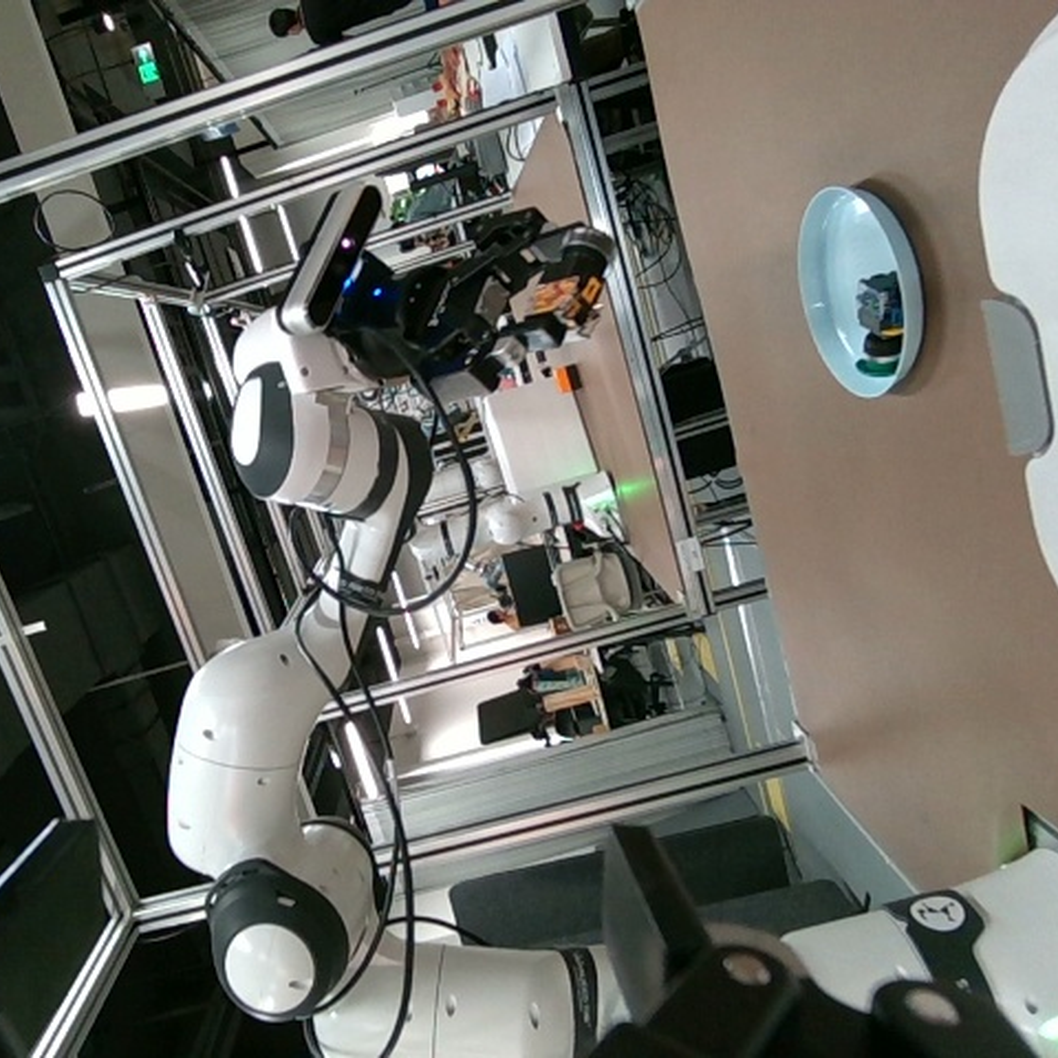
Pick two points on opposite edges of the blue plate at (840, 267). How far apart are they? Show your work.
True size ≈ 17.5 cm
Edges: (844, 189), (878, 395)
Size in the image = √((878 - 844)² + (395 - 189)²) = 209 px
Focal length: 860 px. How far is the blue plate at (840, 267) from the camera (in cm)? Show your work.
Distance = focal length · true size / size in the image = 860 · 17.5 / 209 = 72.0 cm
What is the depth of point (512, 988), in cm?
64.9
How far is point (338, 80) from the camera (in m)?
1.147
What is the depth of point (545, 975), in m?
0.661
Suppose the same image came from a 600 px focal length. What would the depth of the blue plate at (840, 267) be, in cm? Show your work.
Distance = focal length · true size / size in the image = 600 · 17.5 / 209 = 50.2 cm
